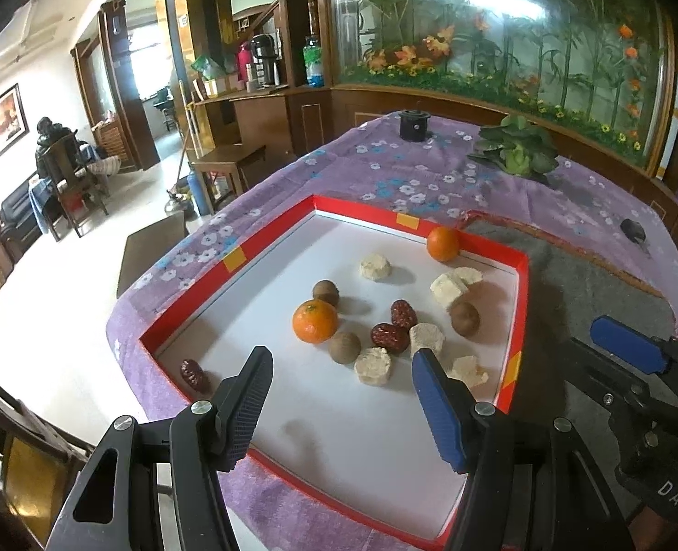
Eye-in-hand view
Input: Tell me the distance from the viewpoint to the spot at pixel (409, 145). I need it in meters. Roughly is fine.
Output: 0.52 m
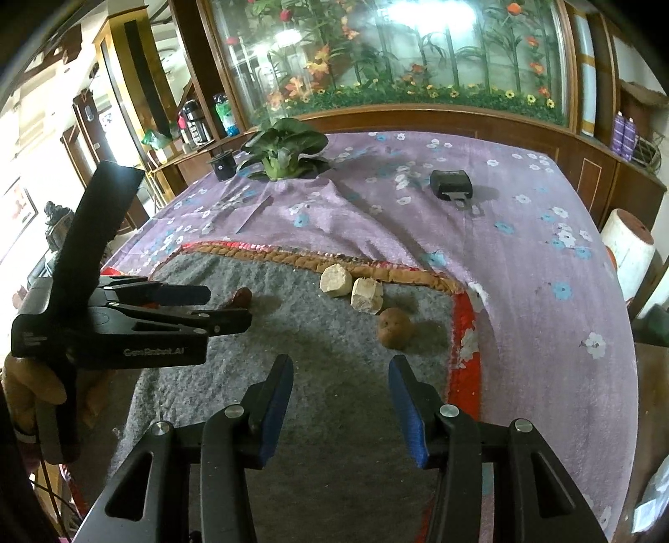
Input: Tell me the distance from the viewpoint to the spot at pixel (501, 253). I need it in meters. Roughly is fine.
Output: 0.21 m
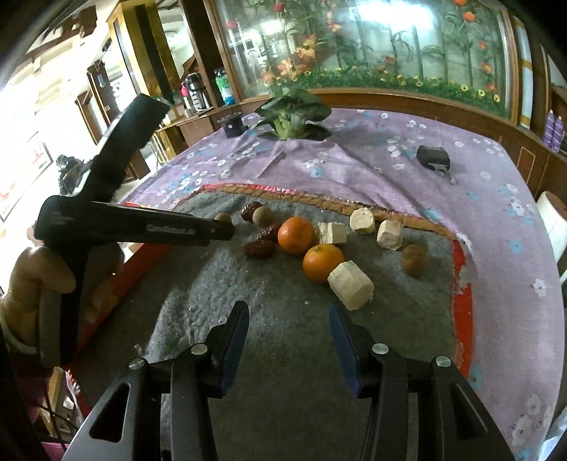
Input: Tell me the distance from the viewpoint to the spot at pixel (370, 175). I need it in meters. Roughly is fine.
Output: 0.25 m
